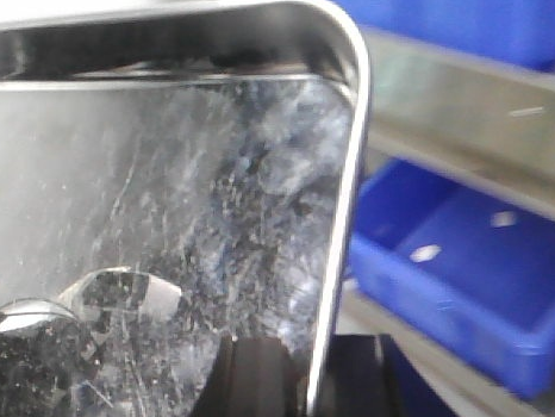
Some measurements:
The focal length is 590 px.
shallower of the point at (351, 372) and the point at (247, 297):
the point at (351, 372)
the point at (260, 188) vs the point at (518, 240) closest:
the point at (260, 188)
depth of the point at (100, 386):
173 mm
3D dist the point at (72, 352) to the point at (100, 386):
17 mm
